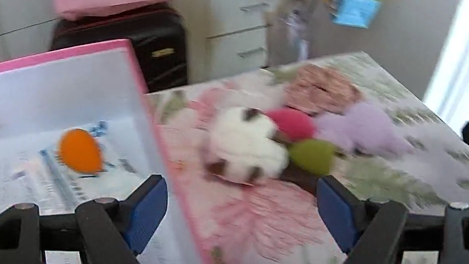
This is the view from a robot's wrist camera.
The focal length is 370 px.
Width-wise, the white panda plush seen at (243, 151) comes in at 77 millimetres.
Of the purple plush seen at (364, 129) and the white panda plush seen at (243, 151), the camera is closer to the white panda plush.
The camera's distance to the pink-rimmed box seen at (18, 105) comes out to 363 millimetres.
